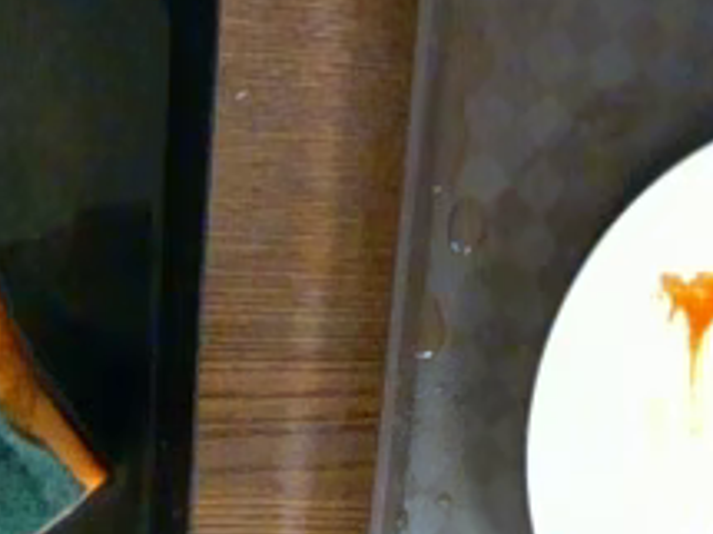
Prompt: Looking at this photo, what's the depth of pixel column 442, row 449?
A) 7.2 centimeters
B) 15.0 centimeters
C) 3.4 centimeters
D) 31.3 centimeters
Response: D

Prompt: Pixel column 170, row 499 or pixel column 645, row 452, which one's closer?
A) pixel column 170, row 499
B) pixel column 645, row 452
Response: A

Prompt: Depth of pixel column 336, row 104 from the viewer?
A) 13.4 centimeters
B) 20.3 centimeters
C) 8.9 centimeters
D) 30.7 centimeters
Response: D

